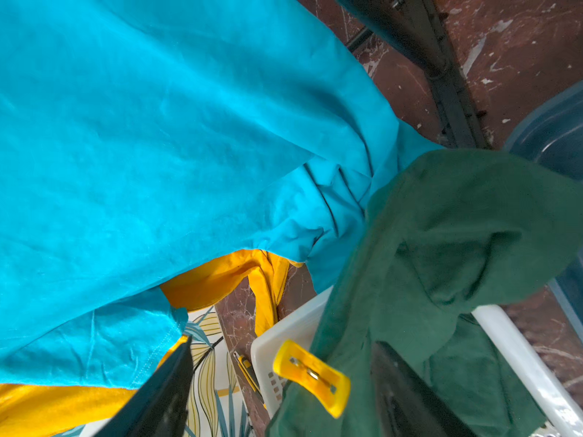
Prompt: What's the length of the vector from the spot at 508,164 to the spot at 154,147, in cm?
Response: About 26.1 centimeters

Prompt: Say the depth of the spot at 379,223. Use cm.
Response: About 16.9 centimeters

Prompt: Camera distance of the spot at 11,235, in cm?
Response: About 16.8 centimeters

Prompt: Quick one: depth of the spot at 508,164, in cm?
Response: About 17.3 centimeters

